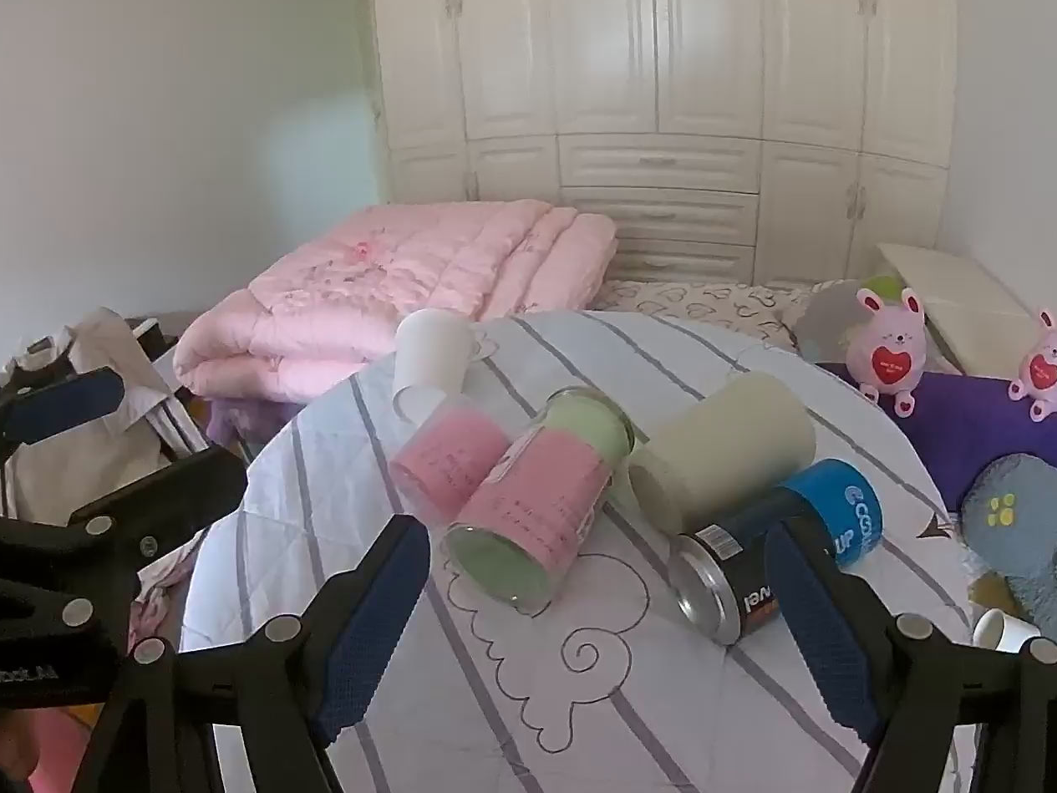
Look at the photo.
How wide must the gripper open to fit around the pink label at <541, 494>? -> around 6.0 centimetres
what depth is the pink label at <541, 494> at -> around 26.4 centimetres
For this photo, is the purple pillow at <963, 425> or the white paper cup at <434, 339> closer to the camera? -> the white paper cup
